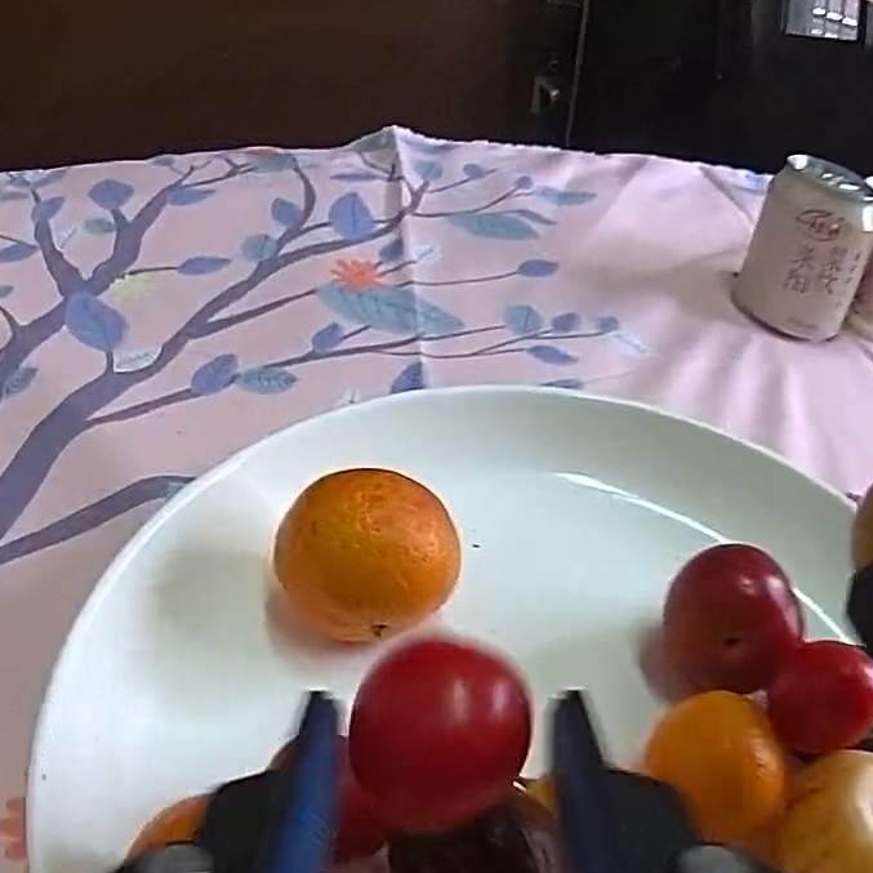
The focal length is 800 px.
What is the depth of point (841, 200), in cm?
34.0
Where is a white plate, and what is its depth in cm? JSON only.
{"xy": [579, 502], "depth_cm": 25.4}
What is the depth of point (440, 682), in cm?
11.2
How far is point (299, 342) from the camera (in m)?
0.326
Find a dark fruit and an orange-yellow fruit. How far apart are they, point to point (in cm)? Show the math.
Dark fruit: at (729, 611), depth ≈ 19.3 cm
Orange-yellow fruit: at (364, 548), depth ≈ 18.5 cm
Offset in the image plane ≈ 9.3 cm
Depth offset = 19.3 - 18.5 = 0.8 cm
Distance = √(offset in the image plane² + depth offset²) = √(9.3² + 0.8²) = 9.3 cm
